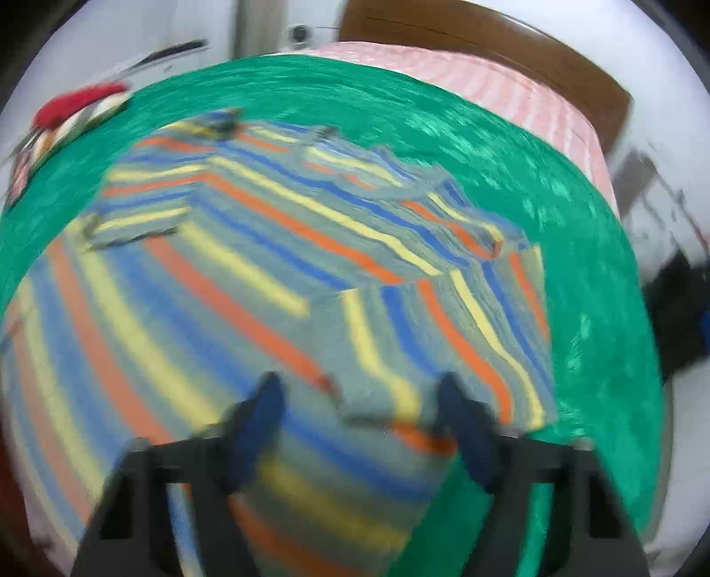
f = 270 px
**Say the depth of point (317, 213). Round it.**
17 centimeters

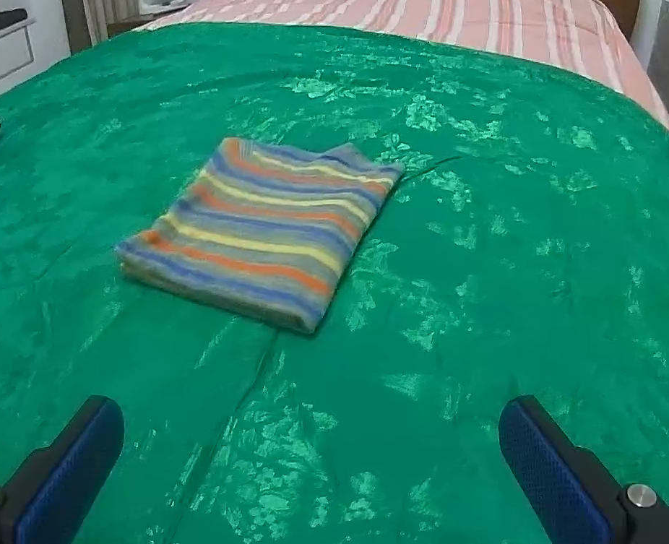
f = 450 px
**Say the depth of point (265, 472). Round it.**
28 centimeters

